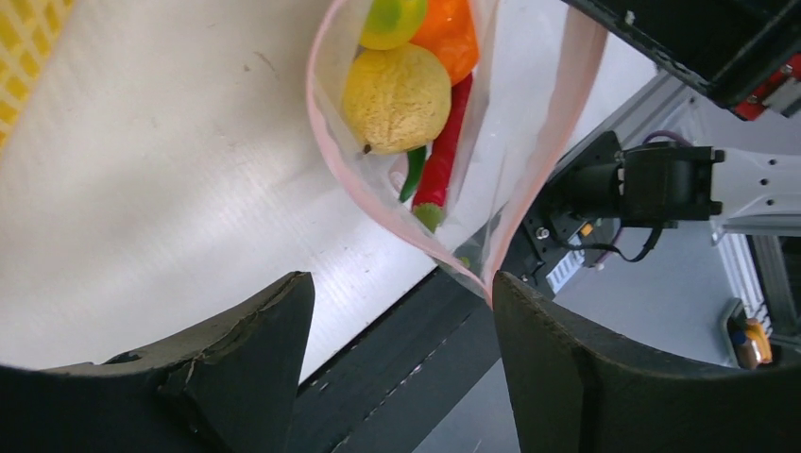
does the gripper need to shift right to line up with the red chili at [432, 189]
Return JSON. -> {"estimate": true}
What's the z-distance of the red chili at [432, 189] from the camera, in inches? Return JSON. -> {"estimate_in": 9.2}
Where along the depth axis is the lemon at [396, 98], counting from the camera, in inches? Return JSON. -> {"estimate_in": 8.7}
